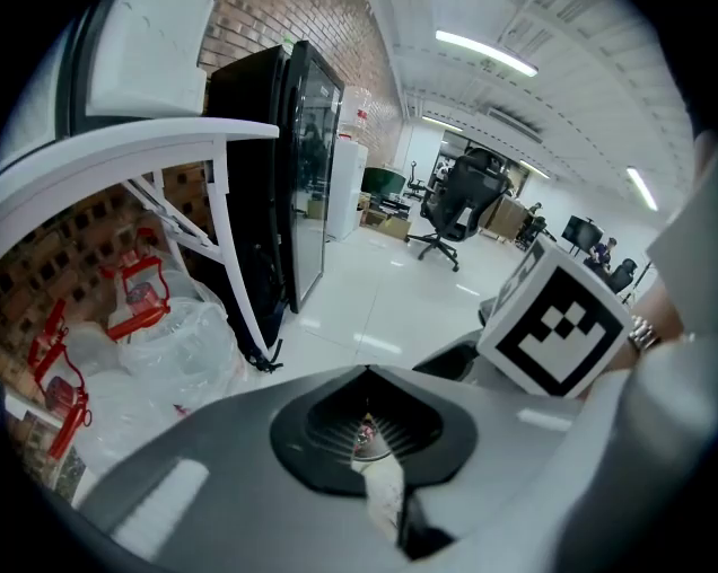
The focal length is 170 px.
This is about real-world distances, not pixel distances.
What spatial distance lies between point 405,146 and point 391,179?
11.122 ft

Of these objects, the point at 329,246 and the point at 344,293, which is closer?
the point at 344,293

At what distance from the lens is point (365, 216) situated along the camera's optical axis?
1.892 metres

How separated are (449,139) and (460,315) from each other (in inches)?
232.05

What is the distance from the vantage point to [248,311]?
436 mm

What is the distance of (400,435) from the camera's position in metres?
0.076

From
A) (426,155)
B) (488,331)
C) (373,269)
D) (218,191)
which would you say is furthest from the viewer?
(426,155)

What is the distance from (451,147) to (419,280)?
559.8 centimetres

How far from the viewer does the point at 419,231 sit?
2143mm

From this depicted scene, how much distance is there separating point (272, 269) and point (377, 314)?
1.968ft

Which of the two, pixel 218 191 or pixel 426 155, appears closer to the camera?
pixel 218 191

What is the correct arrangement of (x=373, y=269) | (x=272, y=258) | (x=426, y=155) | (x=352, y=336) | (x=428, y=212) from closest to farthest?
(x=272, y=258) → (x=352, y=336) → (x=373, y=269) → (x=428, y=212) → (x=426, y=155)

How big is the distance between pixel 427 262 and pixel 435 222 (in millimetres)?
387

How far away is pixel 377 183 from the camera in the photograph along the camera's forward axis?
228.3 cm

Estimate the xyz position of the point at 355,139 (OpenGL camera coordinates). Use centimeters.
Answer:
(-3.7, 119.8, -112.6)

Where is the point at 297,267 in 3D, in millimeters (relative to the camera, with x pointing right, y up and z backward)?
(-256, 77, -687)

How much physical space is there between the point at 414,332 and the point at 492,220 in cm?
406.4

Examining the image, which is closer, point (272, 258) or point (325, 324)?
point (272, 258)

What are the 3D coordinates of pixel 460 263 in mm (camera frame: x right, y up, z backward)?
(1159, 264, -1776)

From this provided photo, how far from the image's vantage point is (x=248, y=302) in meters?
0.423

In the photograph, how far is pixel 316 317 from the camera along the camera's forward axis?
85.6 centimetres

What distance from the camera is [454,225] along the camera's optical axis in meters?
1.301

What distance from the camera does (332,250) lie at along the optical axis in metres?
1.385
